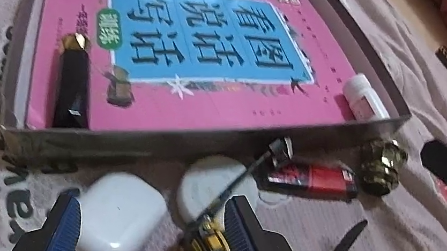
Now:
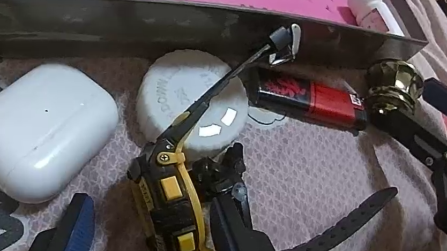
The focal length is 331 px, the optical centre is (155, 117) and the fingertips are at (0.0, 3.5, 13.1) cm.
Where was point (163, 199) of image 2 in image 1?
[210, 249]
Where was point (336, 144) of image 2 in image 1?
[331, 213]
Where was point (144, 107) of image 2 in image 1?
[183, 202]
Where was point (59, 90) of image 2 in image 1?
[125, 193]
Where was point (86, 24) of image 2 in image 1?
[141, 146]
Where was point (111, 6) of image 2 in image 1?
[160, 135]
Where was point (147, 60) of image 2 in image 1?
[183, 164]
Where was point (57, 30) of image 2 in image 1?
[119, 149]
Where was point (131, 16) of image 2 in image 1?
[174, 140]
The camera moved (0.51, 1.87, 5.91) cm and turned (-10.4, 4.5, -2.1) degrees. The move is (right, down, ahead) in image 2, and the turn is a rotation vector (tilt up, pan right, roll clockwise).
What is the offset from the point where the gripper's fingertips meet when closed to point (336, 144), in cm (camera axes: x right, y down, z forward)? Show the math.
Match in image 1: (331, 213)
Lens distortion: too large to triangulate
Depth by eye: about 16.8 cm
Right of the camera: about 10.3 cm
Down from the camera: about 1.5 cm
Offset = (right, down, depth) - fingertips = (10.3, 1.5, 16.8) - (0.0, 3.5, 13.1) = (10.3, -2.0, 3.7) cm
Between the fingers? no
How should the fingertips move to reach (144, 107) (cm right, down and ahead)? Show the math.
Match in image 1: (183, 202)
Lens distortion: small
Without the rotation = (183, 202) rotated by (10.4, -4.5, 2.1) degrees = (154, 140)
Parallax in y = 140 - 107 = 33 px
Pixels from centre = 140 - 117 = 23 px
Depth = (focal length * move down - pixels from centre * move ahead) / parallax = (331 * 1.87 - 23 * 5.91) / 33 = (618.97 - 135.93) / 33 = 483.04 / 33 = 14.6 cm
Right of the camera = (x - centre x) * depth / focal length = (144 - 155) * 14.6 / 331 = -0.5 cm
Down from the camera = (y - centre y) * depth / focal length = (107 - 117) * 14.6 / 331 = -0.4 cm
Offset = (right, down, depth) - fingertips = (-0.5, -0.4, 14.6) - (0.0, 3.5, 13.1) = (-0.5, -3.9, 1.5) cm
Between the fingers? no
